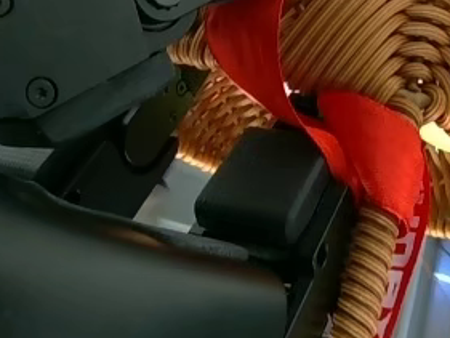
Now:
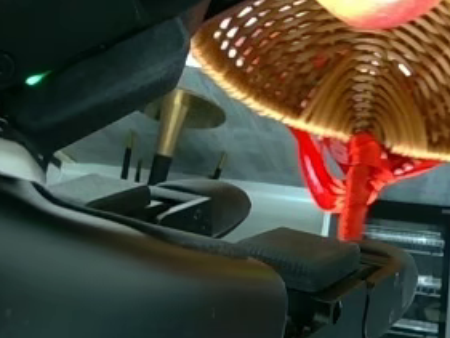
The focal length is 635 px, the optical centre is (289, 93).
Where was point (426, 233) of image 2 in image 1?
hidden
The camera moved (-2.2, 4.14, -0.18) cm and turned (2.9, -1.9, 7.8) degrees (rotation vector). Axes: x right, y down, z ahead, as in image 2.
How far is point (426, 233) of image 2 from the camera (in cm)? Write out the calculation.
In image 1: hidden, so can't triangulate
Depth by eye ≈ 313.9 cm
